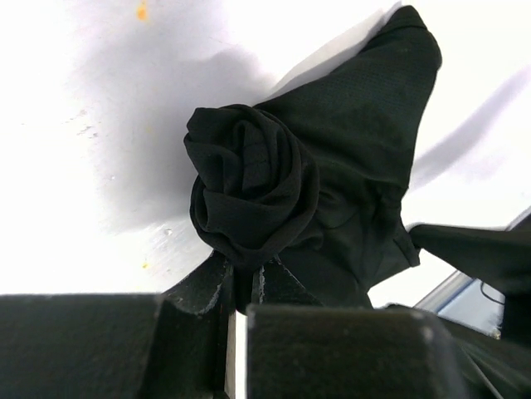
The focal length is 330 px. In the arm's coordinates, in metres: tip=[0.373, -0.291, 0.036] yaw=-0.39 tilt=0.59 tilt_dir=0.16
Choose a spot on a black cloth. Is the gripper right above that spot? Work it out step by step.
Black cloth: at (303, 180)
Going straight down, the gripper lands at: (229, 213)
Offset right in the picture ≈ 0.013 m
Offset up in the picture ≈ 0.036 m
Picture right, in the arm's axes = (cos(yaw), sin(yaw)) = (cos(-0.39), sin(-0.39)) = (0.925, -0.380)
Picture up, in the arm's axes = (-sin(yaw), cos(yaw)) = (0.380, 0.925)
Move = offset right × picture right + offset up × picture up = 0.013 × (0.925, -0.380) + 0.036 × (0.380, 0.925) = (0.026, 0.028) m
New position = tip + move = (0.373, -0.291) + (0.026, 0.028) = (0.399, -0.263) m
Length of the move = √(0.026² + 0.028²) = 0.038 m
Lined up (within 0.02 m)? 0.038 ≥ 0.02, so no
